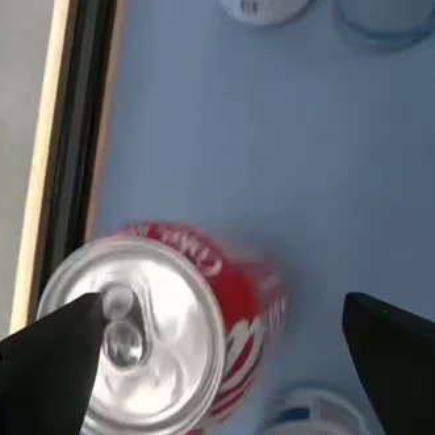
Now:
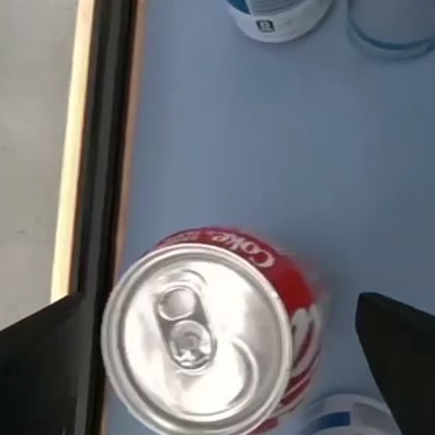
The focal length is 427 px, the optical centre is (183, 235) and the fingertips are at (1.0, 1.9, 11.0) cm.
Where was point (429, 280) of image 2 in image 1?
[397, 282]
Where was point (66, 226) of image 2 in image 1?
[33, 208]
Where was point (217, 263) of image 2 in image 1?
[163, 263]
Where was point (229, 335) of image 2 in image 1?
[163, 340]
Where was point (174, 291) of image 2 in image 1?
[113, 288]
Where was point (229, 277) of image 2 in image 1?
[172, 280]
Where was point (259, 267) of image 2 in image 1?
[204, 274]
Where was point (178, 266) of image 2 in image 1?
[120, 262]
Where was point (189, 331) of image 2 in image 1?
[124, 329]
